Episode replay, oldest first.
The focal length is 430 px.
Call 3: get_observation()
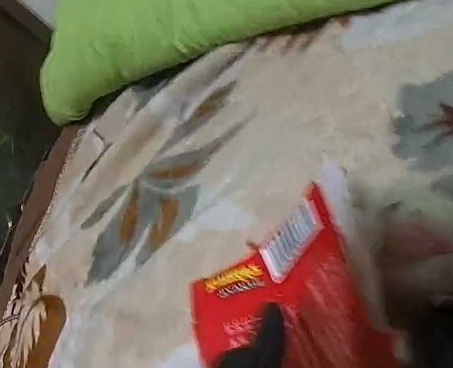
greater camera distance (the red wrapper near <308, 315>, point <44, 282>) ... point <44, 282>
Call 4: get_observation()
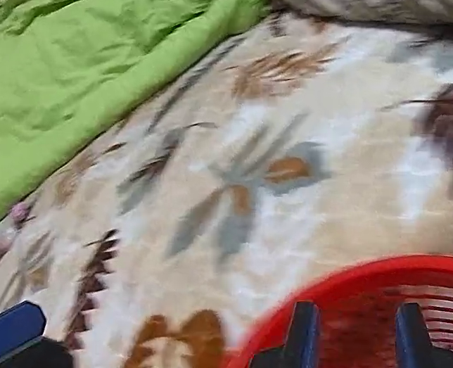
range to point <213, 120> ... 492 mm
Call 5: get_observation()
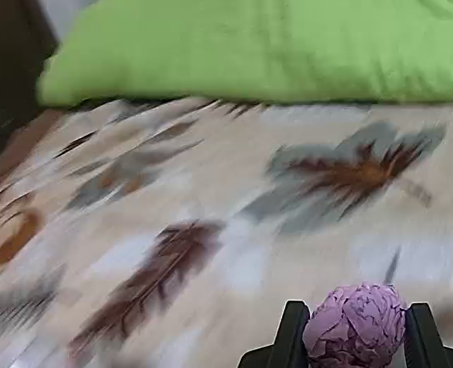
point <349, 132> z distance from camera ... 374 mm
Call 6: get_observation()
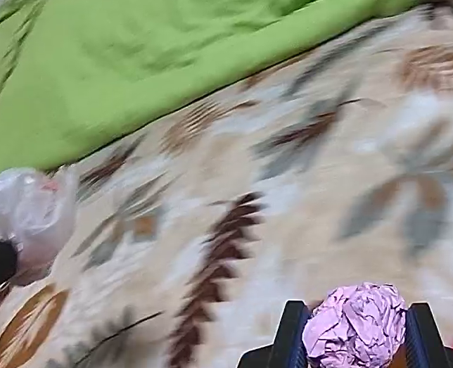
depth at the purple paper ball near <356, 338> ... 102 mm
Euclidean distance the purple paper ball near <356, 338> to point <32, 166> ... 827 mm
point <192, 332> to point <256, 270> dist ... 70 mm
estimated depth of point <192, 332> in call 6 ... 319 mm
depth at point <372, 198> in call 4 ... 282 mm
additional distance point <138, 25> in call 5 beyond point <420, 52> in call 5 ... 200 mm
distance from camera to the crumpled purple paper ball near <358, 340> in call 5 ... 101 mm
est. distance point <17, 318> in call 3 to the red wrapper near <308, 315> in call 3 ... 377 mm
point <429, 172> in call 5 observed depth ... 293 mm
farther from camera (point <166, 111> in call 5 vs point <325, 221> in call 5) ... point <166, 111> in call 5
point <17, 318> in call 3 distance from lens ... 399 mm
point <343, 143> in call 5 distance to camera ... 365 mm
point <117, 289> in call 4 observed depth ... 371 mm
